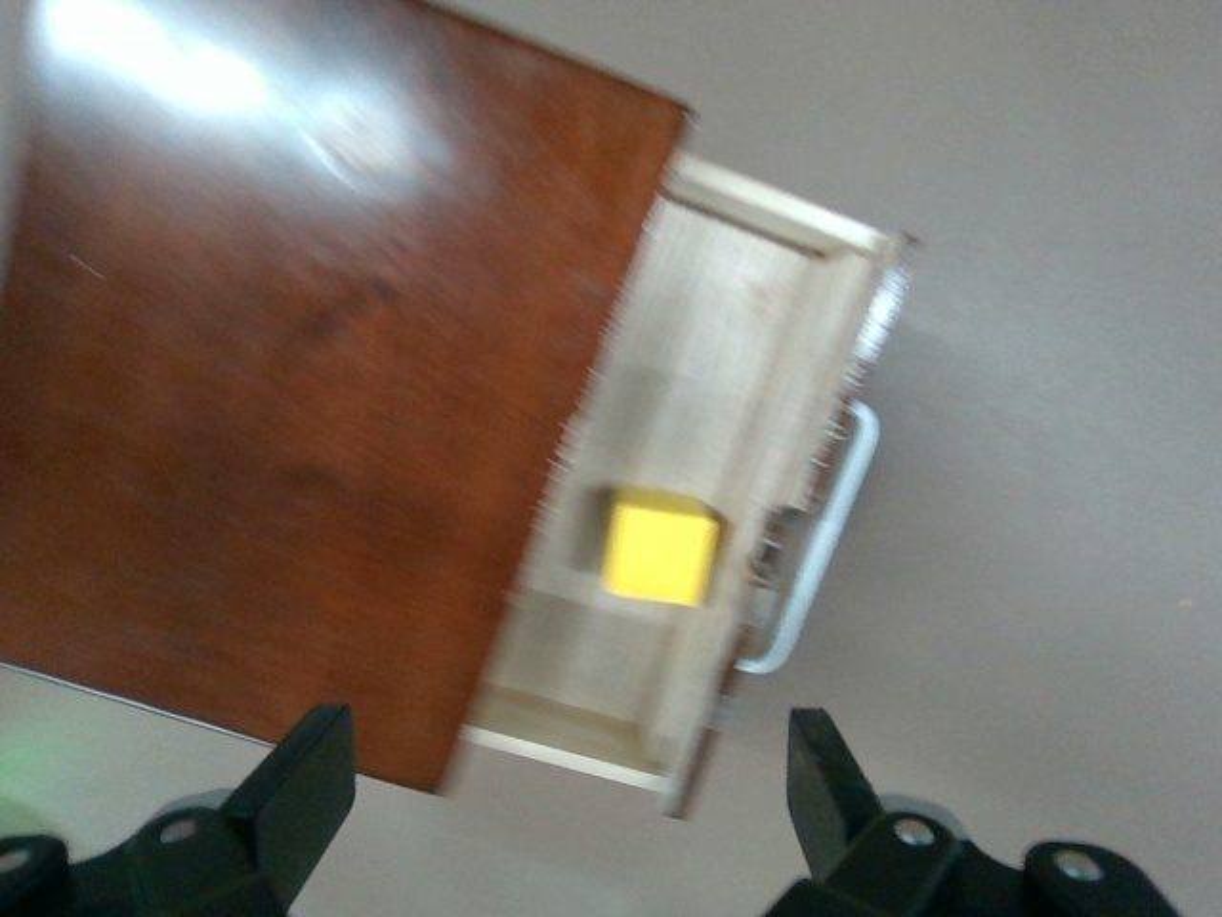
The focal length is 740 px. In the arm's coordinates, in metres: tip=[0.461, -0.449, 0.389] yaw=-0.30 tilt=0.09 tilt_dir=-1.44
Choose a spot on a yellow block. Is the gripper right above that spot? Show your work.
Yellow block: at (663, 533)
Spot straight below the gripper: (582, 494)
Offset right in the image ≈ 0.043 m
Offset up in the image ≈ -0.012 m
Image right, in the arm's axes = (cos(yaw), sin(yaw)) = (cos(-0.30), sin(-0.30)) = (0.955, -0.296)
Image up, in the arm's axes = (-sin(yaw), cos(yaw)) = (0.296, 0.955)
Move = offset right · image right + offset up · image up = 0.043 · (0.955, -0.296) + (-0.012) · (0.296, 0.955) = (0.038, -0.024) m
Goal = tip + move = (0.461, -0.449) + (0.038, -0.024) = (0.499, -0.473) m
Length of the move = √(0.038² + (-0.024)²) = 0.045 m
Lined up (within 0.02 m)? 0.045 ≥ 0.02, so no
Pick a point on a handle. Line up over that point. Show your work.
Handle: at (863, 438)
Spot straight below the gripper: (582, 494)
Offset right in the image ≈ 0.161 m
Offset up in the image ≈ 0.031 m
Image right, in the arm's axes = (cos(yaw), sin(yaw)) = (cos(-0.30), sin(-0.30)) = (0.955, -0.296)
Image up, in the arm's axes = (-sin(yaw), cos(yaw)) = (0.296, 0.955)
Move = offset right · image right + offset up · image up = 0.161 · (0.955, -0.296) + 0.031 · (0.296, 0.955) = (0.163, -0.018) m
Goal = tip + move = (0.461, -0.449) + (0.163, -0.018) = (0.624, -0.467) m
Length of the move = √(0.163² + (-0.018)²) = 0.164 m
Lined up already (within 0.02 m)? 0.164 ≥ 0.02, so no
